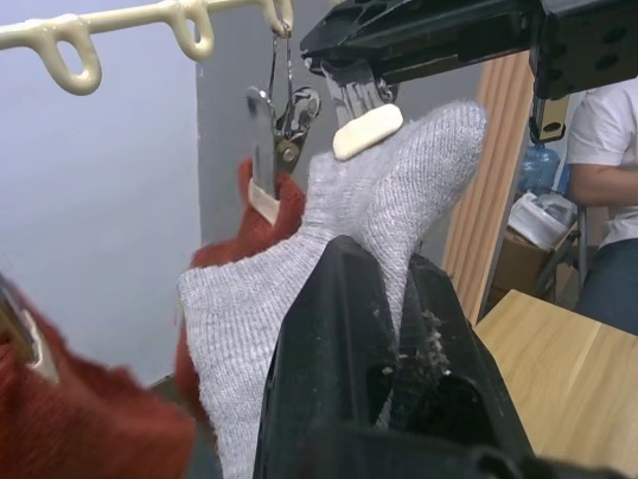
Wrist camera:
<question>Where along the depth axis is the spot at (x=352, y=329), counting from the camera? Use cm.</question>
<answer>6.5 centimeters</answer>
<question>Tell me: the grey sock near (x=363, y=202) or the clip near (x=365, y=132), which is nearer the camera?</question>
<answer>the grey sock</answer>
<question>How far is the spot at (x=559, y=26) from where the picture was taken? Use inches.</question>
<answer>4.6 inches</answer>
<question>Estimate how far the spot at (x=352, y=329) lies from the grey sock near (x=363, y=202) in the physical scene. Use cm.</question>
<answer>3.8 centimeters</answer>
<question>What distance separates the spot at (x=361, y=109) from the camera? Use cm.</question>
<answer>13.8 centimeters</answer>
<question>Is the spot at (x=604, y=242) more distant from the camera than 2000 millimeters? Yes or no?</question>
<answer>no</answer>
